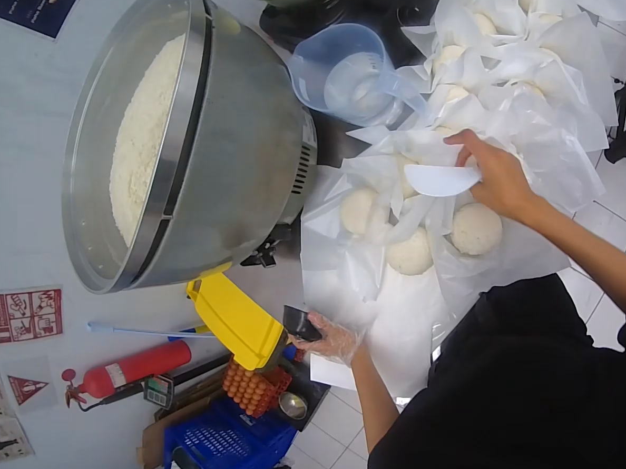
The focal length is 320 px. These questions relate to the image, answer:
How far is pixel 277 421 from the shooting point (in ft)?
5.316

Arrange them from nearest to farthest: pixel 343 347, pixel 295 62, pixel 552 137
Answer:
pixel 552 137, pixel 295 62, pixel 343 347

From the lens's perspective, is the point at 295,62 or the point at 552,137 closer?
the point at 552,137

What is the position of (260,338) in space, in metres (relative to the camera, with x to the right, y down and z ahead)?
(-0.191, 0.354, 1.064)

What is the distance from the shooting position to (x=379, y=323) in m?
0.579

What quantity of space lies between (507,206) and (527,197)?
0.028 metres

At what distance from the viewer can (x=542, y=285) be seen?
0.396 metres

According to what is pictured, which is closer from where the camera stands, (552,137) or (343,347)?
(552,137)

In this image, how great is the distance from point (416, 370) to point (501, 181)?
0.382 meters

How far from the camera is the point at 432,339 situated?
0.532 meters

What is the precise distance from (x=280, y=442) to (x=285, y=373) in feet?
1.812

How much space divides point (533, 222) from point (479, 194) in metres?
0.082

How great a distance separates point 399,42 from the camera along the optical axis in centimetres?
48.8

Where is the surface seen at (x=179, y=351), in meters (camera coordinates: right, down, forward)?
(-0.641, 0.531, 1.341)

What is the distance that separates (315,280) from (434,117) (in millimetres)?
379

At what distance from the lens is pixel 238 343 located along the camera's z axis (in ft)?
3.596

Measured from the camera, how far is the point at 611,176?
90.3 centimetres

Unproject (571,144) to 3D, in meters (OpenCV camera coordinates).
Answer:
(0.383, -0.137, 0.358)

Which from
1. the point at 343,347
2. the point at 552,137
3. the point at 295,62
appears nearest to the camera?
the point at 552,137

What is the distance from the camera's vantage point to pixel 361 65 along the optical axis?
503 millimetres

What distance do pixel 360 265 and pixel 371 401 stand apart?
9.25 inches

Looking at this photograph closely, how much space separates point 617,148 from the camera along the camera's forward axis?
835 mm
